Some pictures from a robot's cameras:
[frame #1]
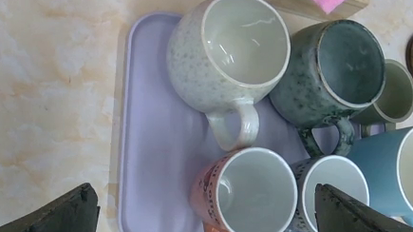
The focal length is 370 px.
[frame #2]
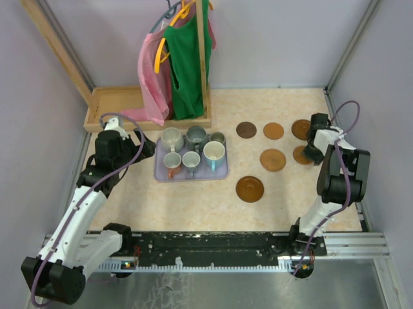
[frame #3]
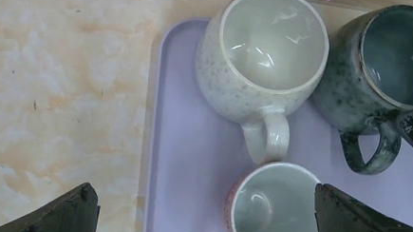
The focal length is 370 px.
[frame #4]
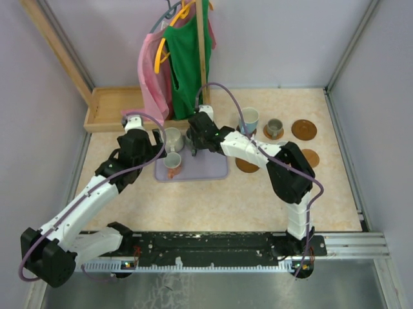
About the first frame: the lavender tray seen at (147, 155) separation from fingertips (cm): 19
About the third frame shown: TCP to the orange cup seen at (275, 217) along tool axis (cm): 7
